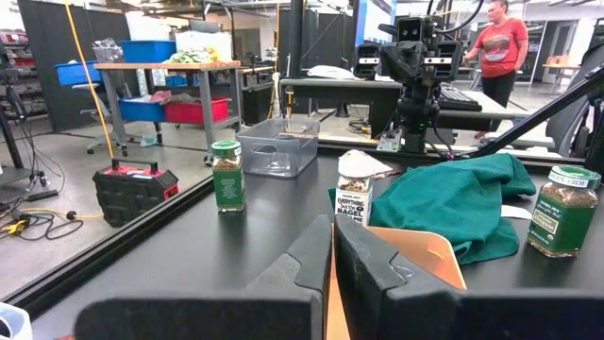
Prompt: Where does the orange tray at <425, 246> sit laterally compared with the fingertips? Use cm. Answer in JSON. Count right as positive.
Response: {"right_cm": 11.0}

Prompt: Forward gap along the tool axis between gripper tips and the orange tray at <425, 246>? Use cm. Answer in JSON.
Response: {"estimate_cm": 16.6}

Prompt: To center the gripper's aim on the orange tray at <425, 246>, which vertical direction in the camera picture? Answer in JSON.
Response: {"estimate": "down"}

